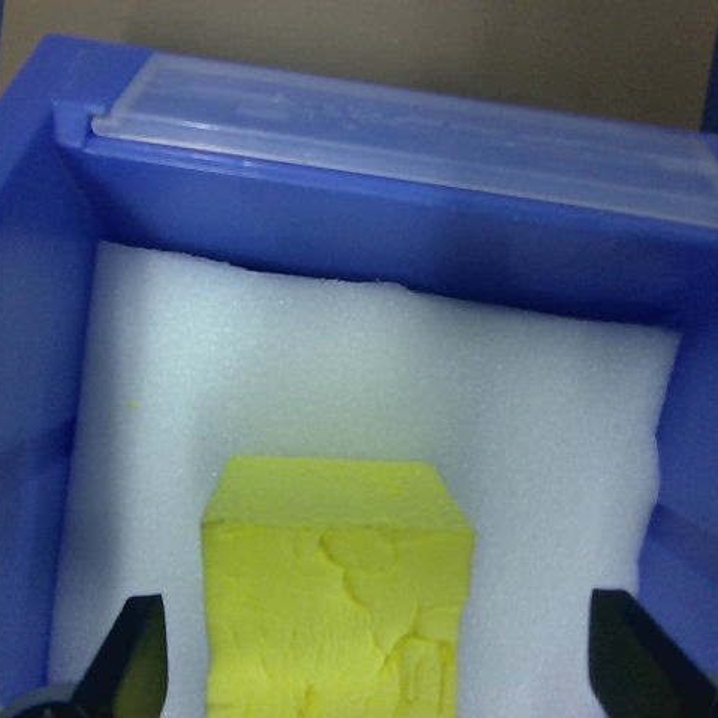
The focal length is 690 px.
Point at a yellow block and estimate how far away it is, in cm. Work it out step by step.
Pixel: (338, 584)
Opposite edges: (205, 587), (468, 587)
Size in pixels = 468 - 205 = 263 px
Real size: about 5.5 cm
Distance from the camera = focal length * real size / size in pixels = 690 * 5.5 / 263 = 14.4 cm
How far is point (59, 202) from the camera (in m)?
0.17
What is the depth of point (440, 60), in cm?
22.5
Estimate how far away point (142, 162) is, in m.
0.16
